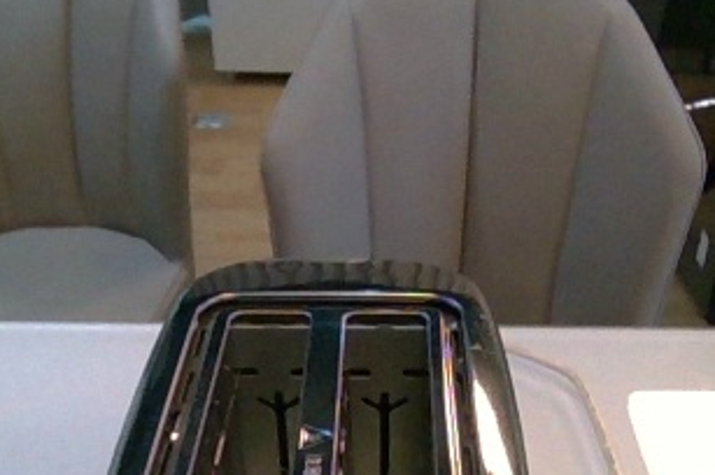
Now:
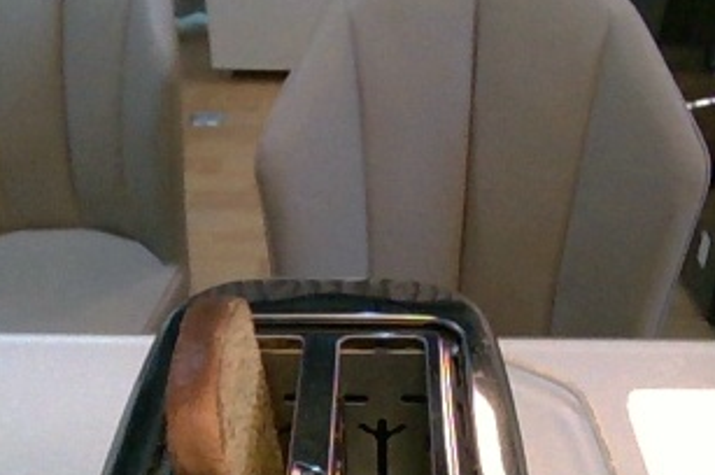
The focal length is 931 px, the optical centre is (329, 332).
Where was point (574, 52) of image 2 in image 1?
[572, 50]
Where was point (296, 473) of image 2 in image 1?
[305, 436]
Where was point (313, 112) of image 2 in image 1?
[316, 109]
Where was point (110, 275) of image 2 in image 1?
[116, 272]
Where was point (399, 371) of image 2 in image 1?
[401, 346]
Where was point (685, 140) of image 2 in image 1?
[682, 138]
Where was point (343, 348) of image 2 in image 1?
[348, 323]
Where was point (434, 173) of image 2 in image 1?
[435, 170]
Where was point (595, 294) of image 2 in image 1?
[593, 289]
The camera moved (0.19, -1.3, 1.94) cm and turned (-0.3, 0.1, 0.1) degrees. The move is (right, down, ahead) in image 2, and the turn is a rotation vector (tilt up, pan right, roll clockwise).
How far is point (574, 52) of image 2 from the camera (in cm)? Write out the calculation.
Match in image 1: (572, 50)
Lens distortion: small
Without the rotation = (572, 50) rotated by (0.3, -0.1, -0.1) degrees = (570, 44)
Shift in y = 44 - 52 = -8 px, too small to triangulate
Depth ≈ 105.6 cm
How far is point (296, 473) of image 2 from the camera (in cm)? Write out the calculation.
Match in image 1: (305, 436)
Lens distortion: small
Without the rotation = (305, 436) rotated by (0.3, -0.1, -0.1) degrees = (304, 431)
Shift in y = 431 - 473 = -42 px
Pixels from centre = 431 - 332 = 99 px
Depth = (focal length · move down - pixels from centre · move ahead) / shift = (931 · (-1.3) - 99 · 1.94) / (-42) = (-1210.3 - 192.06) / (-42) = -1402.36 / (-42) = 33.4 cm
